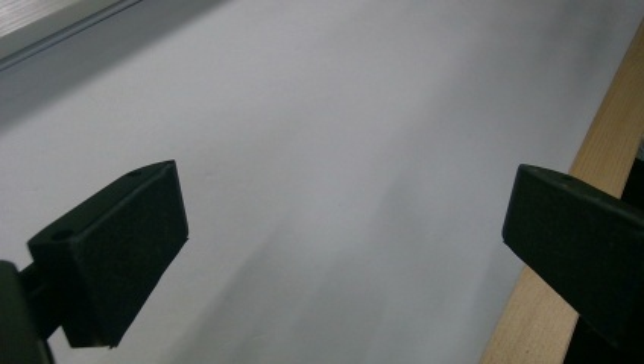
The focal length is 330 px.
Does the point at column 637, row 217 lie farther from the camera than the point at column 398, row 61? Reply YES or NO. -> NO
What's the distance to the point at column 283, row 100 from the camera position? No need to be exact. Reply in plain English. -> Roughly 18 centimeters from the viewpoint.
the depth at the point at column 567, row 223? No need to be exact. Reply in plain English. -> I'd say 7 centimeters.
How far is the point at column 304, row 114 from where the picture was taken? No need to be exact. Reply in plain English. -> I'd say 17 centimeters.
What's the spatial distance between the point at column 567, row 223 and the point at column 398, row 61? No need to be exact. Reply in plain English. -> 15 centimeters
Estimate depth: the point at column 638, row 108. No need to be exact. Reply in plain English. -> Roughly 19 centimeters from the viewpoint.
How far is the point at column 561, row 226 from where the picture was taken? No need to be exact. Reply in plain English. -> Roughly 7 centimeters.
